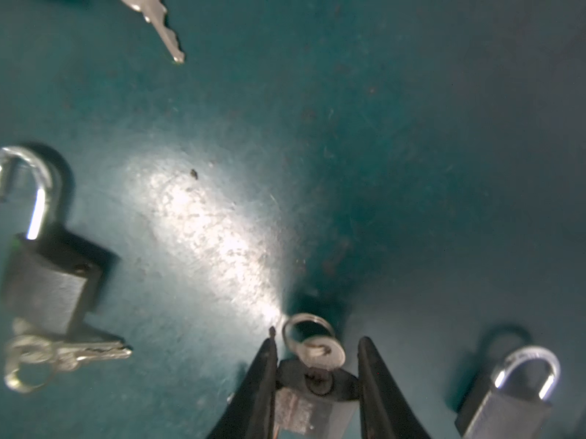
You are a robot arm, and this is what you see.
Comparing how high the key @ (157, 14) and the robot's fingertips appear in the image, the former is higher.
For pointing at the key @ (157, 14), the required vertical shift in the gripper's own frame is up.
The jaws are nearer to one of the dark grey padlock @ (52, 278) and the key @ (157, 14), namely the dark grey padlock.
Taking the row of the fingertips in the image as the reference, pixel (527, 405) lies below it.
